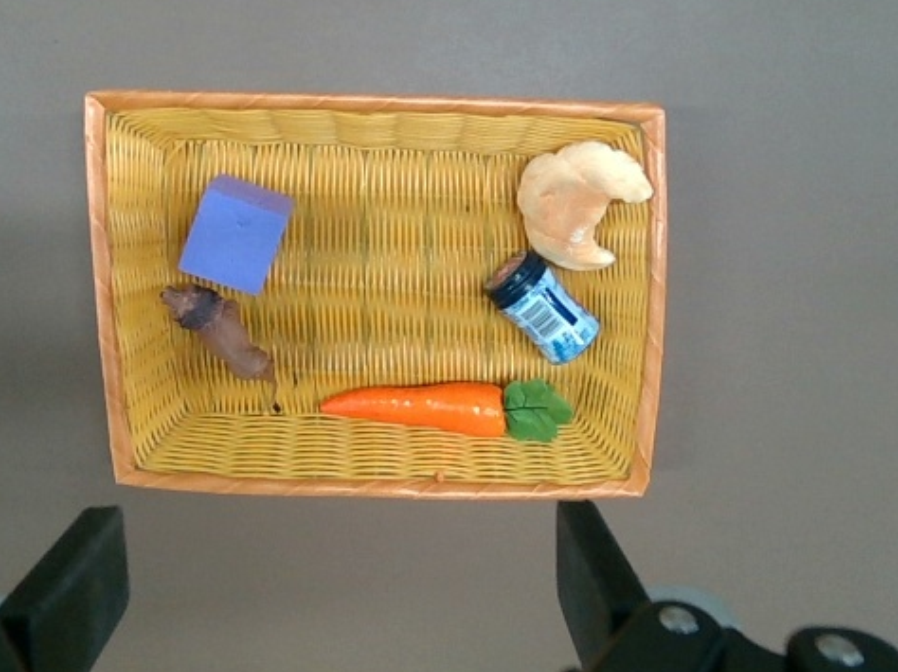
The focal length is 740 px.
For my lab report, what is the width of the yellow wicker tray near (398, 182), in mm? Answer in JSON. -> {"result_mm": 395}
